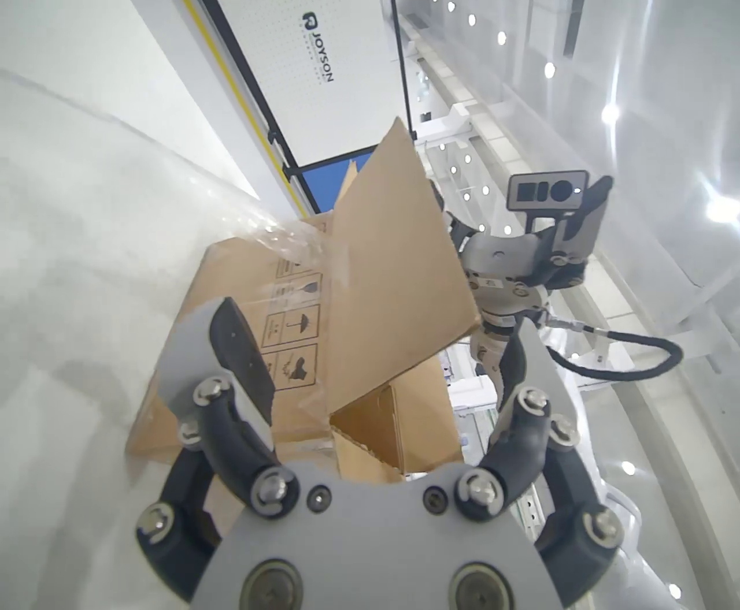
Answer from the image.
sensor-to-surface at (x=506, y=157) distance ... 607.9 centimeters
the surface at (x=199, y=297) or the surface at (x=554, y=574) in front ... The surface at (x=554, y=574)
closer: the surface at (x=337, y=9) or the surface at (x=93, y=449) ... The surface at (x=93, y=449)
